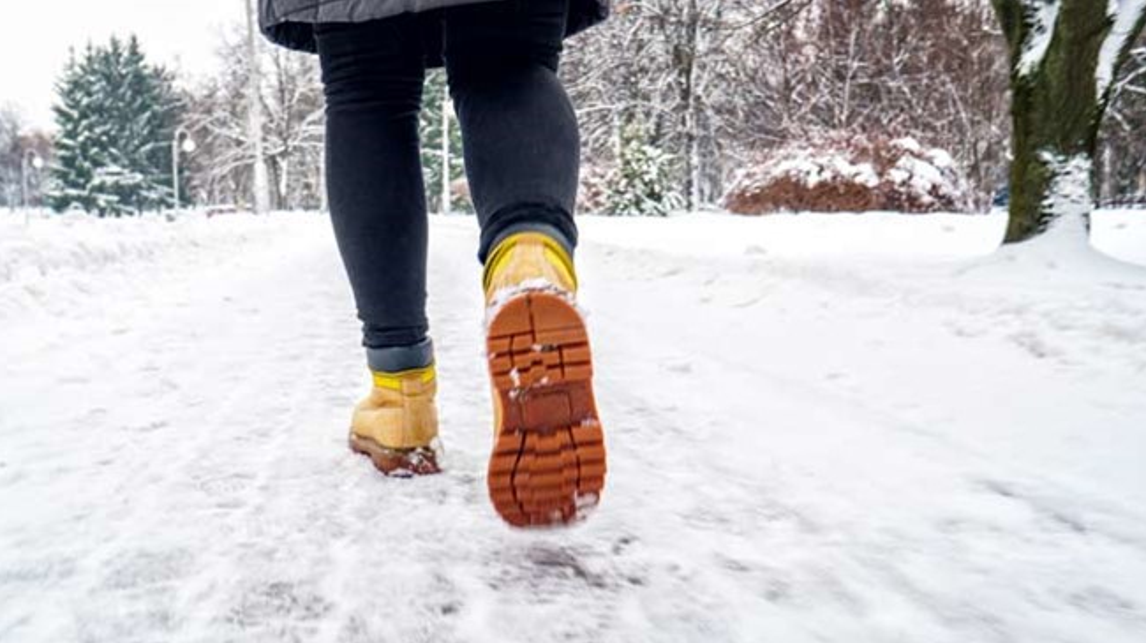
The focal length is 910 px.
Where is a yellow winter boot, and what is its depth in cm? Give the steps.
Pixel: (542, 388)
Opposite edges: (528, 233), (549, 525)
Span in pixels = √((549 − 528)² + (525 − 233)²) = 293 px
True span ≈ 31.0 cm
Distance from the camera = focal length × true span ÷ span in pixels = 910 × 31.0 ÷ 293 = 96.3 cm
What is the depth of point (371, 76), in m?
1.086
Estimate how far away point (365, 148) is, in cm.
109.4
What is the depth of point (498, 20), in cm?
104.3
